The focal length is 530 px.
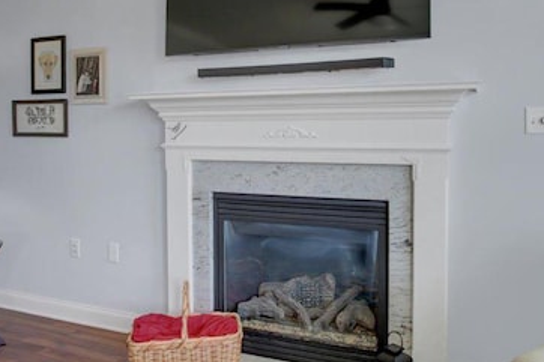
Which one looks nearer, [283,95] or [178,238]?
[283,95]

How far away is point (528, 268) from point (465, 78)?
860 millimetres

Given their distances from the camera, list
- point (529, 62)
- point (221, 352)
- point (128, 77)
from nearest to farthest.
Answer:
point (529, 62) < point (221, 352) < point (128, 77)

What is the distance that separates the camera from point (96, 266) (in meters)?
3.30

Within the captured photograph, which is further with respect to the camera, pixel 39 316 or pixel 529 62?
pixel 39 316

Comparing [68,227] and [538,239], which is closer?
[538,239]

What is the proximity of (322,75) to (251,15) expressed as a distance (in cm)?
49

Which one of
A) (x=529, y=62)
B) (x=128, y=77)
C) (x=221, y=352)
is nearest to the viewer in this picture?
(x=529, y=62)

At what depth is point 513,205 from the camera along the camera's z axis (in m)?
2.22

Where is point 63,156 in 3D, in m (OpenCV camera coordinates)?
(-1.28, -0.16, 3.33)

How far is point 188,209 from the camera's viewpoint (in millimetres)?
2901

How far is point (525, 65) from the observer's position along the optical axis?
84.1 inches

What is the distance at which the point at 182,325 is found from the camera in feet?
8.53

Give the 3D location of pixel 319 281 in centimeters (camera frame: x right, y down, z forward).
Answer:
(25, 51, 274)

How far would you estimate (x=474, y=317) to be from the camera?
2.35m

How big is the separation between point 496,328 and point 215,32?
1965 millimetres

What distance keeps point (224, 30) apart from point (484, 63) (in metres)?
1.31

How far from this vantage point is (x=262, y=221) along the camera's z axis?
9.12 ft

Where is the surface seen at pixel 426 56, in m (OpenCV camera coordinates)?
(0.70, -0.57, 2.32)

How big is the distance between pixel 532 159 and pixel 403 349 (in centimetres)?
100

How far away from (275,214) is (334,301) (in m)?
0.53

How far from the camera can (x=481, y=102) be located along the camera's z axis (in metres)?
2.23

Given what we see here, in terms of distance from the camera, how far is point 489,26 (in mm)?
2181
